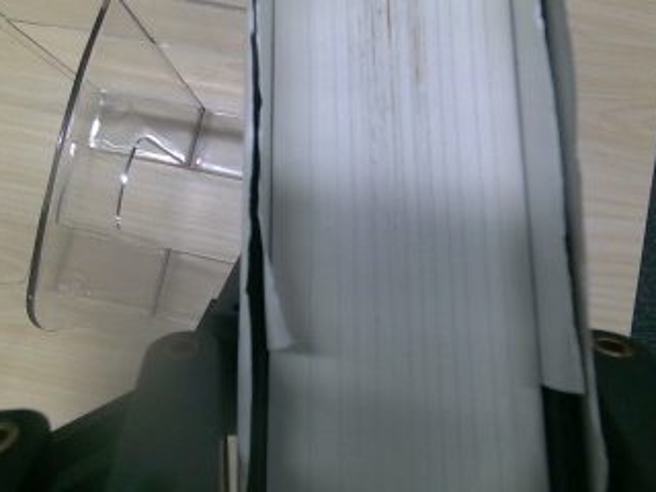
**depth check: pixel (195, 218) beyond pixel (343, 433)? (yes/no)**
Yes

**delta depth pixel (220, 171) vs pixel (300, 265) (inches)?**
8.9 inches

**Distance of pixel (394, 429) from the lens (inches)?**
2.6 inches

**Distance of pixel (425, 304) from the lens (inches)?**
2.7 inches

**How far is pixel (281, 117) from where the picture was taken (inches)?**
2.8 inches

